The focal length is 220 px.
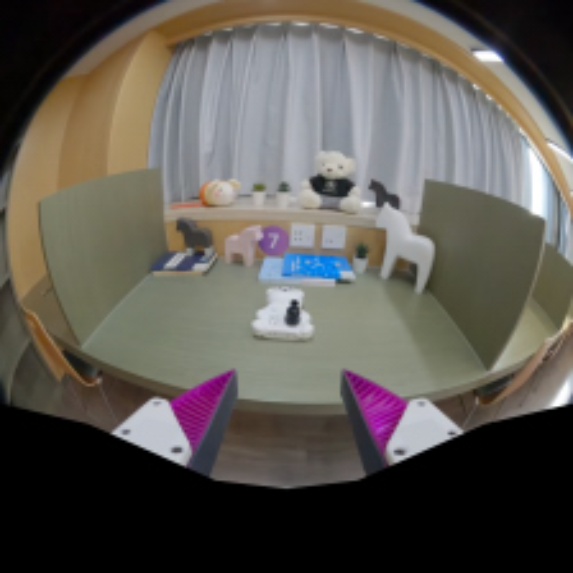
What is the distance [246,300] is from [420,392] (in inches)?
19.41

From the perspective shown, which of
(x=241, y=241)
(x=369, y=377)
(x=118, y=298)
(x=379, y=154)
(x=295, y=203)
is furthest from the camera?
(x=379, y=154)

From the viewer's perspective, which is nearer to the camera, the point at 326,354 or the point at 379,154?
the point at 326,354

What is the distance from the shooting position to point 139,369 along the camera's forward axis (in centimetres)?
36.5

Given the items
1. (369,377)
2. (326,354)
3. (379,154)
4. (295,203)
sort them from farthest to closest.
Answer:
1. (379,154)
2. (295,203)
3. (326,354)
4. (369,377)

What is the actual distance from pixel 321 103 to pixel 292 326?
1160 mm

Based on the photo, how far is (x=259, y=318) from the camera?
486mm

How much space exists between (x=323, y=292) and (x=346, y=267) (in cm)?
16.1

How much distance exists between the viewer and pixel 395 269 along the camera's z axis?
0.843m

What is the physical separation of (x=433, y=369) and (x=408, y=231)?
0.463 metres

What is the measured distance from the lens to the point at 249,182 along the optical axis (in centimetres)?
119.1

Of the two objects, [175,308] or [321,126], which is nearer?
[175,308]

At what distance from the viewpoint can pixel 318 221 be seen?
784 mm

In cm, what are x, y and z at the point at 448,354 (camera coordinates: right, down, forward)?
(39.6, 16.8, 41.9)

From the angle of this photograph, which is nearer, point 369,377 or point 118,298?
point 369,377

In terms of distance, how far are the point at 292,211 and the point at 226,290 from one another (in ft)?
1.205

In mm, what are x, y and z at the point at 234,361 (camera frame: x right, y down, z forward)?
(-105, 152, 420)

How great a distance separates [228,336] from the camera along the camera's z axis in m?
0.484

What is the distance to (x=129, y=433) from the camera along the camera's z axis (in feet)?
0.194

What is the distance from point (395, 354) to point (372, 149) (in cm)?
108.7

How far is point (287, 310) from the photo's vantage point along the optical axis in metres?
0.468

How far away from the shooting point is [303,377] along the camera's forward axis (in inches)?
15.52

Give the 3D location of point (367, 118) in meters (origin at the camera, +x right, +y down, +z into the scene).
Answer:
(0.426, -0.887, 0.879)
